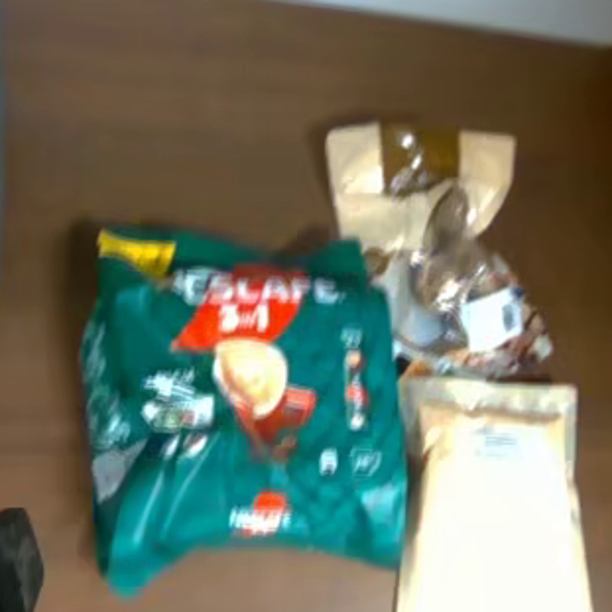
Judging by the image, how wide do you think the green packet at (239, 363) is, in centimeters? 19.6cm
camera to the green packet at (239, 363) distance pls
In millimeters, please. 411mm
